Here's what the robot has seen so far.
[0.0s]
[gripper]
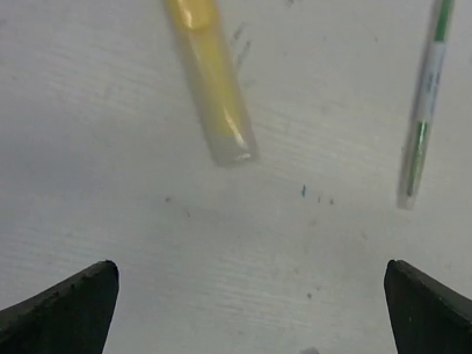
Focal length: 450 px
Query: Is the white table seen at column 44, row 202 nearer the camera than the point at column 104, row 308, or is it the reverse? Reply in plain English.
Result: I'd say the point at column 104, row 308.
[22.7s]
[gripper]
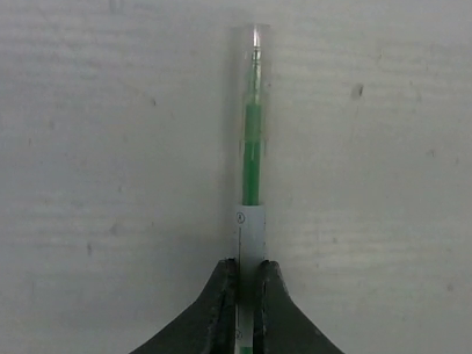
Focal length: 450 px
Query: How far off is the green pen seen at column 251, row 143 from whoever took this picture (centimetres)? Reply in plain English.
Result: 14.5 centimetres from the camera.
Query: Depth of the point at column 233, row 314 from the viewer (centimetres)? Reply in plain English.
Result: The camera is 9.7 centimetres from the point at column 233, row 314.
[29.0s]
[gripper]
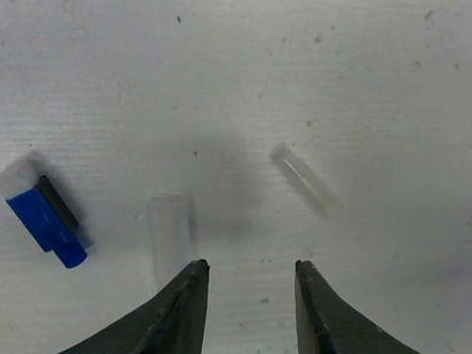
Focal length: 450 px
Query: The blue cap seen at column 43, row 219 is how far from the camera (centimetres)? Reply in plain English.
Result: About 15.9 centimetres.
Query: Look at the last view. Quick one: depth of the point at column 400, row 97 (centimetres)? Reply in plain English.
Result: Estimated at 17.4 centimetres.
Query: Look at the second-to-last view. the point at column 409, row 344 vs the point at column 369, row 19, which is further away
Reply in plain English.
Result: Probably the point at column 409, row 344.
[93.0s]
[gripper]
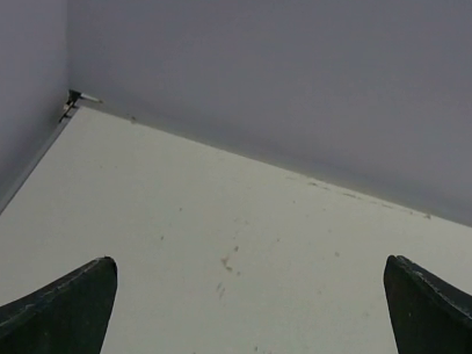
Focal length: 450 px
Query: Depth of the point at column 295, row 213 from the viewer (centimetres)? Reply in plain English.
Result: About 73.7 centimetres.
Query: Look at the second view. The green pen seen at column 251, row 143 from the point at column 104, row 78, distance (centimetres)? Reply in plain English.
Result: Roughly 4.8 centimetres in a straight line.
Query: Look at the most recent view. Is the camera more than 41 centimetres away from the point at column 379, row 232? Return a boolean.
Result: True
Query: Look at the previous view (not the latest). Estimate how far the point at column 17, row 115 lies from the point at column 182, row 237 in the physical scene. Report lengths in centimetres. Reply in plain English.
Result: roughly 7.2 centimetres
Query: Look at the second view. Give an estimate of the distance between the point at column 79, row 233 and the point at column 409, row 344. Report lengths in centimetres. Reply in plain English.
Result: Estimated: 12.6 centimetres.
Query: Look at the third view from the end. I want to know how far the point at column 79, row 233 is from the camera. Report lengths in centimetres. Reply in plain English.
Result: It's 15.1 centimetres away.
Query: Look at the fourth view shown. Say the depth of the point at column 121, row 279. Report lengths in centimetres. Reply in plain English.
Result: The camera is 58.0 centimetres from the point at column 121, row 279.
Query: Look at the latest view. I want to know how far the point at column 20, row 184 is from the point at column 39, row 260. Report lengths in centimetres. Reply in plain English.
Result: Approximately 13.0 centimetres.
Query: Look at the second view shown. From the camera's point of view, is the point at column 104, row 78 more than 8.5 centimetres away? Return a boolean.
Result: True
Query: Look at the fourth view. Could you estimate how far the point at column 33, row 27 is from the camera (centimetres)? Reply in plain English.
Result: Depth: 63.5 centimetres.
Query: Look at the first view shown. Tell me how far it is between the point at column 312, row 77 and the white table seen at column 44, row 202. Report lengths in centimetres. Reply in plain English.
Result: Looks like 16.3 centimetres.
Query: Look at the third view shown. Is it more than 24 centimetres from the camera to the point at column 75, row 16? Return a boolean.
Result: False
